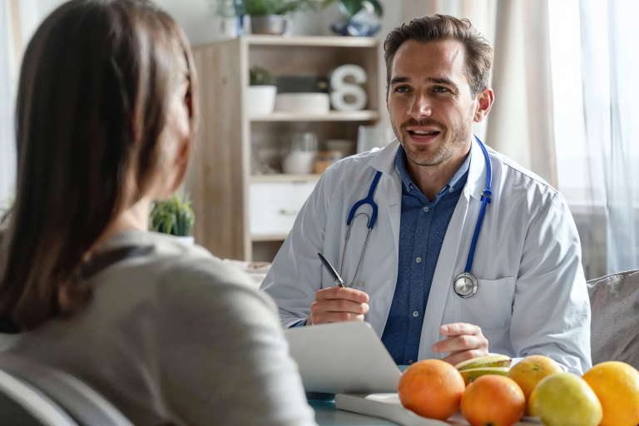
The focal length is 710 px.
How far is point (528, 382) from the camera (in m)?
0.97
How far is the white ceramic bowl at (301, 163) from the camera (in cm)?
410.2
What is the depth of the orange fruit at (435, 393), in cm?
96.1
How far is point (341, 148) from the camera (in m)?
4.21
